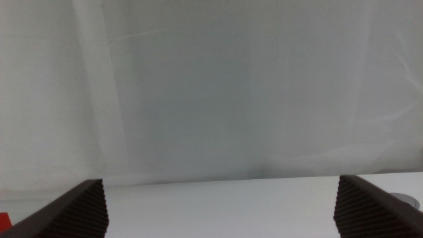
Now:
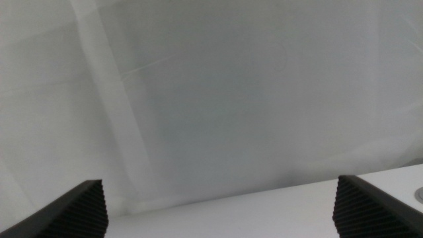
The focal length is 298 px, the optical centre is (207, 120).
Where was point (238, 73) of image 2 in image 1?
[227, 58]
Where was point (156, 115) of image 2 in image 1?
[139, 87]
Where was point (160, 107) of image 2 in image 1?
[144, 80]
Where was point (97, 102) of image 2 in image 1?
[79, 64]
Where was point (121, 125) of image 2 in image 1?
[101, 93]
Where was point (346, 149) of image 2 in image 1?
[320, 150]
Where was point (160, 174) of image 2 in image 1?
[133, 149]
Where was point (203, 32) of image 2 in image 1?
[199, 10]
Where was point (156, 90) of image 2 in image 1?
[143, 61]
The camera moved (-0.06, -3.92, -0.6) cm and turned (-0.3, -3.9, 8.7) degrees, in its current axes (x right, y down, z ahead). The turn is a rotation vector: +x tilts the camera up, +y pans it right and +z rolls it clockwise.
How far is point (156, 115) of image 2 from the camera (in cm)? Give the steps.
Match in image 1: (139, 87)
Lens distortion: small
Corrected for the turn = (139, 87) rotated by (0.3, 3.9, -8.7) degrees = (156, 95)
Shift in y = 95 - 115 = -20 px
Pixels from centre = 95 - 120 = -25 px
Depth = (focal length · move down - pixels from centre · move ahead) / shift = (298 · (-3.92) - (-25) · (-0.6)) / (-20) = (-1168.16 - 15) / (-20) = -1183.16 / (-20) = 59.2 cm
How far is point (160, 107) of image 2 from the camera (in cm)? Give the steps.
Match in image 1: (144, 80)
Lens distortion: small
Corrected for the turn = (144, 80) rotated by (0.3, 3.9, -8.7) degrees = (159, 87)
Shift in y = 87 - 107 = -20 px
Pixels from centre = 87 - 120 = -33 px
Depth = (focal length · move down - pixels from centre · move ahead) / shift = (298 · (-3.92) - (-33) · (-0.6)) / (-20) = (-1168.16 - 19.8) / (-20) = -1187.96 / (-20) = 59.4 cm
